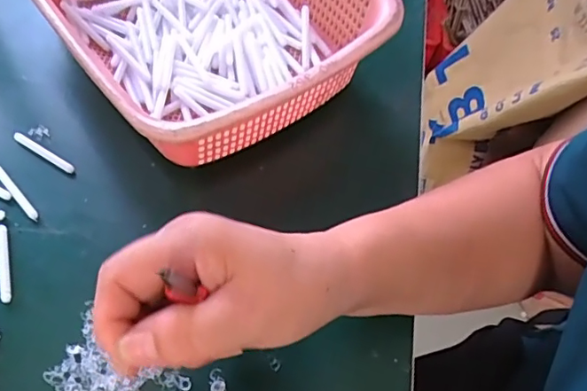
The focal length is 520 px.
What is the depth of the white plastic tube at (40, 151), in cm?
40.4
